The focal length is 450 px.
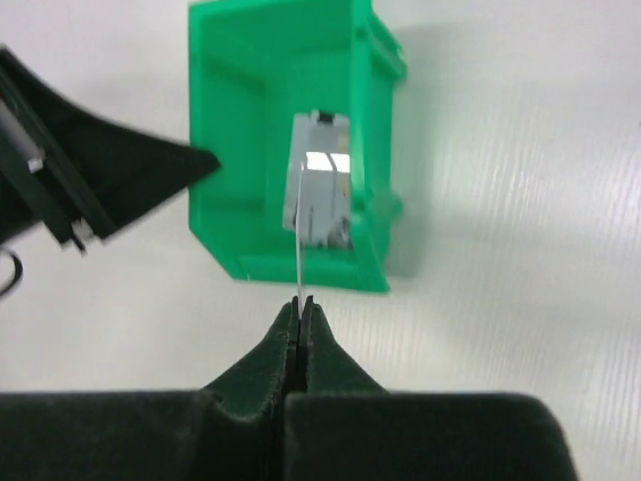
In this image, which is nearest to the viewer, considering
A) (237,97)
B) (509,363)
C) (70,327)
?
(509,363)

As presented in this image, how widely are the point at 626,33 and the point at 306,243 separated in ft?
0.750

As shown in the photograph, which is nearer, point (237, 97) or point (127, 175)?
point (127, 175)

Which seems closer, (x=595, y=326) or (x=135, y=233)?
(x=595, y=326)

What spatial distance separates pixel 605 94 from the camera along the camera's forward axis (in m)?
0.255

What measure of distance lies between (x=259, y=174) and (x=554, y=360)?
234 mm

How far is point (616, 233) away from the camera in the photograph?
25.5cm

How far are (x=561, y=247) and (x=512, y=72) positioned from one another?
0.111m

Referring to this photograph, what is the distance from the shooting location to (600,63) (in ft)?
0.839

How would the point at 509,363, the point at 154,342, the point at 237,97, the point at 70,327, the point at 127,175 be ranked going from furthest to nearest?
the point at 70,327 → the point at 154,342 → the point at 237,97 → the point at 509,363 → the point at 127,175

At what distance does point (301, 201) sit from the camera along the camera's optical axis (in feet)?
1.074

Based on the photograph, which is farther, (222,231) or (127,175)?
(222,231)

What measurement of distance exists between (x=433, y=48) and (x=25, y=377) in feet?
1.778

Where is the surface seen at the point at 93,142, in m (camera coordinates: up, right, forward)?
(0.052, -0.121, 0.238)

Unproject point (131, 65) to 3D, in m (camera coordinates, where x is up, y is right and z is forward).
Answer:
(0.159, -0.171, 0.410)

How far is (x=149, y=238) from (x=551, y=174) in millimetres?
331

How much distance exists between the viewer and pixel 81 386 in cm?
46.3

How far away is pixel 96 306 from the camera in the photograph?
0.447 metres

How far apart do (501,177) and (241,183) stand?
173 mm

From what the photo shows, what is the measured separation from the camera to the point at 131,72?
0.410 metres

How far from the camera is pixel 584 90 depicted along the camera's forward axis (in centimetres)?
26.0

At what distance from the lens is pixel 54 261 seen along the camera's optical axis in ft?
1.546

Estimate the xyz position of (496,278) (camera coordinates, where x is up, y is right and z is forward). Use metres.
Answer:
(-0.024, 0.112, 0.284)
